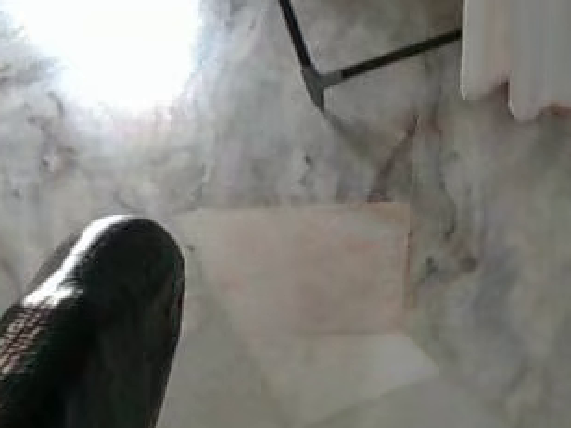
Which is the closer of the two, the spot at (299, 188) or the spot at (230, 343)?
The spot at (230, 343)
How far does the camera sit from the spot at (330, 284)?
95.0 centimetres
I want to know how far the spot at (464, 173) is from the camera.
101.3 centimetres
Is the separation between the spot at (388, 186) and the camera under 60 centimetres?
No
